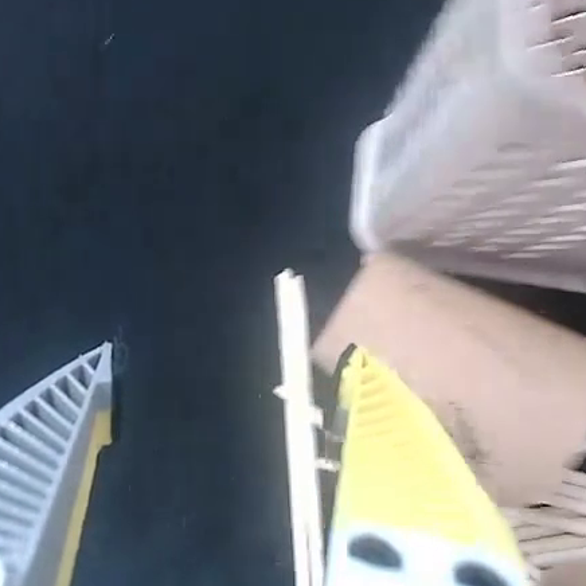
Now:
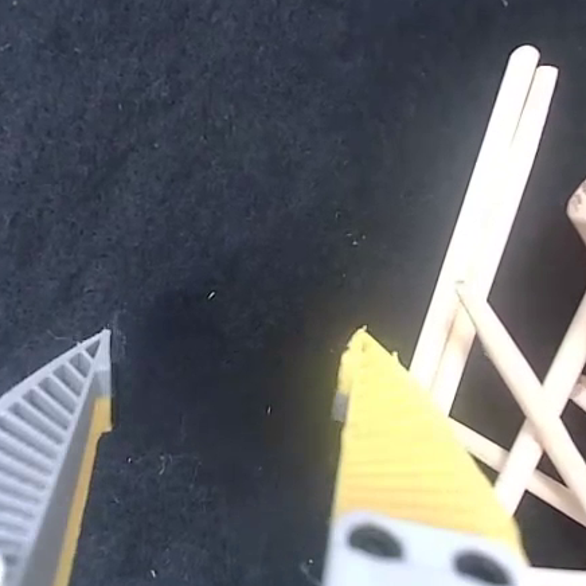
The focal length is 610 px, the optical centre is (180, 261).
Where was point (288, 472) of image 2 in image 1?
[268, 517]
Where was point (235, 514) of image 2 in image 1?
[248, 549]
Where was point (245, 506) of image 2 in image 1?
[252, 543]
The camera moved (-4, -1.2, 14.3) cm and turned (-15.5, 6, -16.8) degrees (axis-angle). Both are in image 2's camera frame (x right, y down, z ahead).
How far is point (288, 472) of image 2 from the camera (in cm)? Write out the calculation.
Same point in image 1: (268, 517)
Lens distortion: small
Corrected for the turn = (268, 517) rotated by (15.5, -6, 16.8) degrees = (151, 344)
Parallax in x = 151 − 288 = -137 px
Pixels from centre = 151 − 180 = -29 px
Depth = (focal length × move right − pixels from centre × move ahead) / parallax = (610 × (-4) − (-29) × 14.3) / (-137) = (-2440 − (-414.7)) / (-137) = -2025.3 / (-137) = 14.8 cm
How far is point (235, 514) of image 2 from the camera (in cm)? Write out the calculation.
Same point in image 1: (248, 549)
Lens distortion: small
Corrected for the turn = (248, 549) rotated by (15.5, -6, 16.8) degrees = (125, 366)
Parallax in y = 366 − 514 = -148 px
Pixels from centre = 366 − 261 = 105 px
Depth = (focal length × move down − pixels from centre × move ahead) / parallax = (610 × (-1.2) − 105 × 14.3) / (-148) = (-732 − 1501.5) / (-148) = -2233.5 / (-148) = 15.1 cm
